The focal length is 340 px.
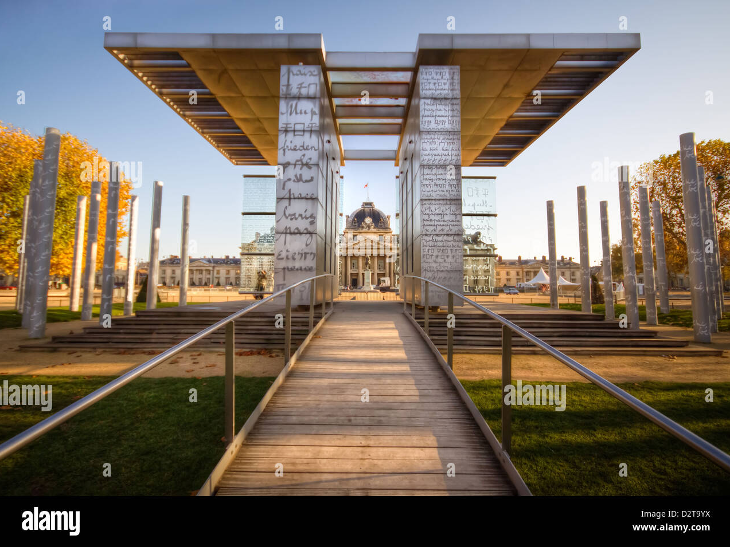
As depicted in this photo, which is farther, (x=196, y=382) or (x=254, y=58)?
(x=254, y=58)

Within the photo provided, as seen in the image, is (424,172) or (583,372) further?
(424,172)

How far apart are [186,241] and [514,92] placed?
13.8m

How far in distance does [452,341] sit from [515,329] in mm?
1557

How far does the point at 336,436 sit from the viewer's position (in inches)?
131

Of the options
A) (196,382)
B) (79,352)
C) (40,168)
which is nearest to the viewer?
(196,382)

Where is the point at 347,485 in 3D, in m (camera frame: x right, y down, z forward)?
(-0.14, 1.68, 2.66)

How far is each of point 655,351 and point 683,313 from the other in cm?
1062

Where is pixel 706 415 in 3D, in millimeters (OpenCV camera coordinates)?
(4538, 1893, 4464)

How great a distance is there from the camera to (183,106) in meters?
13.8

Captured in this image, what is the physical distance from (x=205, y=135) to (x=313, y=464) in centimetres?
1720

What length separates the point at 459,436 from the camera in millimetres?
3374

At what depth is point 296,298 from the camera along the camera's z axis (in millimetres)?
9802

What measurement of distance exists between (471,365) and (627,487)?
365 centimetres

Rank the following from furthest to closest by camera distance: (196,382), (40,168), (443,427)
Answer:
1. (40,168)
2. (196,382)
3. (443,427)

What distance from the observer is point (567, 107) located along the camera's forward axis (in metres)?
13.3

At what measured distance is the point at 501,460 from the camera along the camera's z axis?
9.73 ft

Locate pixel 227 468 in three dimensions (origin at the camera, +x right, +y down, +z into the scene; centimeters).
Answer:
(-115, 164, 283)

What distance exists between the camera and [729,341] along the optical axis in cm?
957

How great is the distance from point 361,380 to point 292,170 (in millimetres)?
7517

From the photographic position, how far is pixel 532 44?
9616mm

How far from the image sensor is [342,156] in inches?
670
